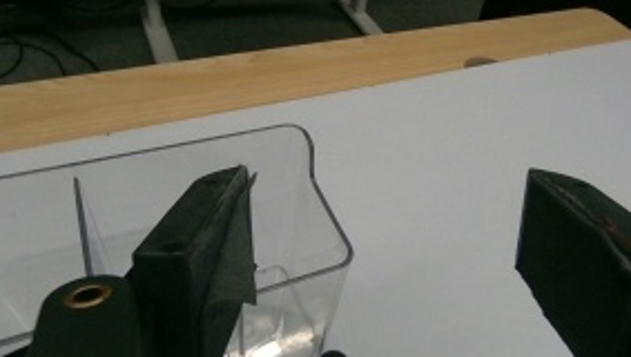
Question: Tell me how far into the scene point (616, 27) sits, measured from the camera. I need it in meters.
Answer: 0.574

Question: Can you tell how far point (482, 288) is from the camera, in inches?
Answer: 10.7

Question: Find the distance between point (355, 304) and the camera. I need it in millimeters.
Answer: 256

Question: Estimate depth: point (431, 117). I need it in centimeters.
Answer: 37.8

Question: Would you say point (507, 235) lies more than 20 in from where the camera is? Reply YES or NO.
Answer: NO

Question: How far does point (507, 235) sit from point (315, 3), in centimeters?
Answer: 177.9

